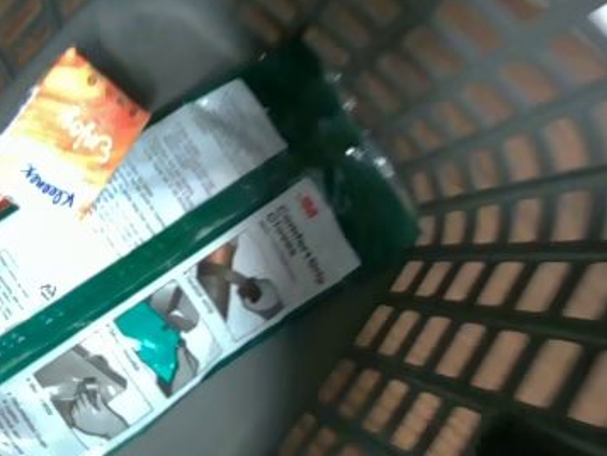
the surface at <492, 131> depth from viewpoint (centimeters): 27.2
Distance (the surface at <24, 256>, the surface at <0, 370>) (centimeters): 5.8
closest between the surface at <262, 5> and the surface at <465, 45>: surface at <465, 45>
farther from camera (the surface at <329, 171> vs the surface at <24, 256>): surface at <329, 171>
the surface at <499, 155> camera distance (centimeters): 27.8
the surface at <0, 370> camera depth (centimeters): 24.9
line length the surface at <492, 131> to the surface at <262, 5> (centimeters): 13.0
